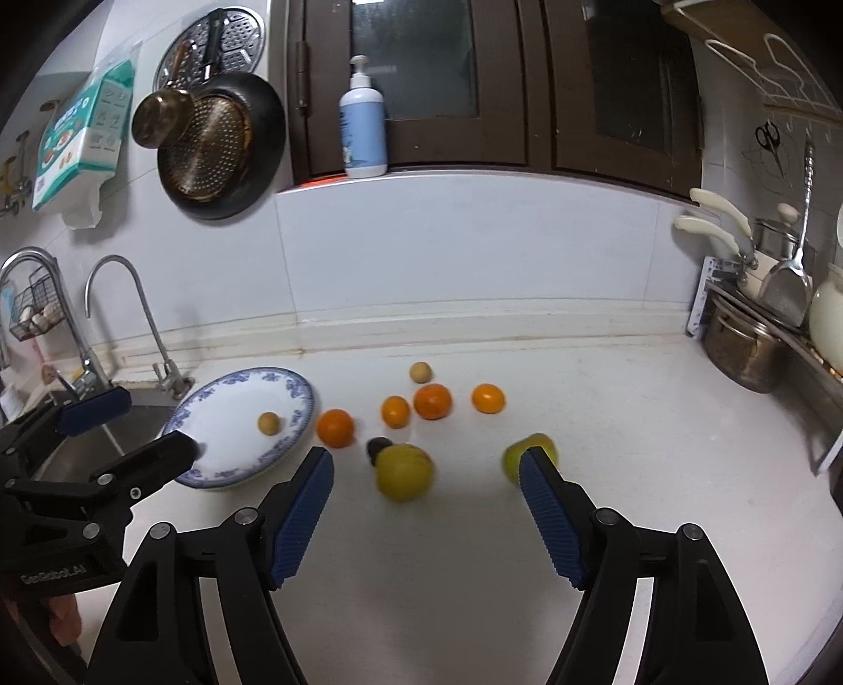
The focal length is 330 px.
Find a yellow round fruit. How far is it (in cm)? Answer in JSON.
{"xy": [405, 469], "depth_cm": 24.4}
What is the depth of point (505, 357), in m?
0.451
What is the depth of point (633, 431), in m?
0.309
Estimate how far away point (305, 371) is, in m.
0.440
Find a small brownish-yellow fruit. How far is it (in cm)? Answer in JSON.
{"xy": [267, 422], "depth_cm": 32.0}
